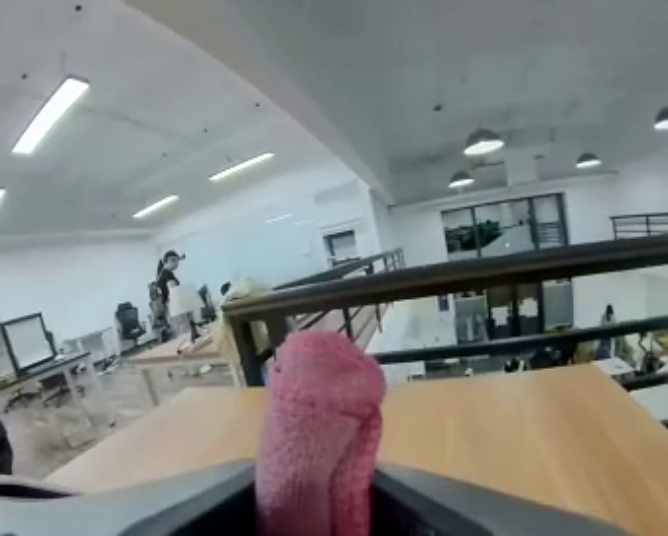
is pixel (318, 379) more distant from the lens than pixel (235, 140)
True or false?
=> False.
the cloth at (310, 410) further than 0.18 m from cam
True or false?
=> False.
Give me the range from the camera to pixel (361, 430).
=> 0.08 m.
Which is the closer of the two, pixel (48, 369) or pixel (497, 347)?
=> Pixel (497, 347).
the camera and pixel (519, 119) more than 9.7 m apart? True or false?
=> False.
